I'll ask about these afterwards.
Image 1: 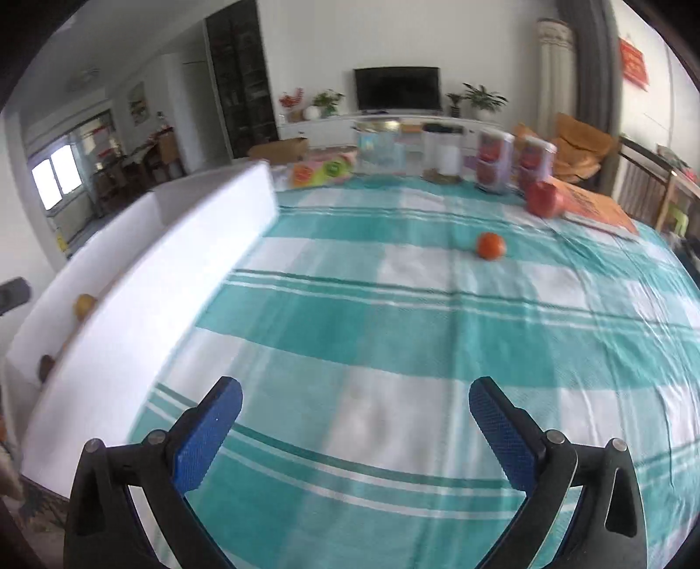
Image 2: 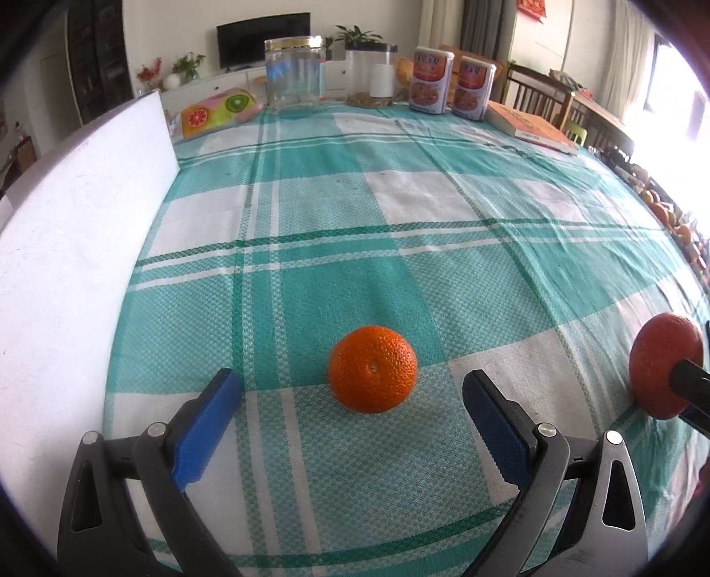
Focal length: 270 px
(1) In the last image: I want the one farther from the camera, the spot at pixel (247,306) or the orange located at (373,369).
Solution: the spot at pixel (247,306)
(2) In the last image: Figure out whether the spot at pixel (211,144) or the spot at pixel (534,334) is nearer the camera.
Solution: the spot at pixel (534,334)
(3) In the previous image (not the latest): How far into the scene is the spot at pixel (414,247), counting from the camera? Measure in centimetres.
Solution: about 30.2 cm
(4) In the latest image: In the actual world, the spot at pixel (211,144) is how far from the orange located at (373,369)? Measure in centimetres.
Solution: about 33.5 cm
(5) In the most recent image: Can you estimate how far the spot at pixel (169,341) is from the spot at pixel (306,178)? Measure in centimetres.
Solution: about 16.6 cm
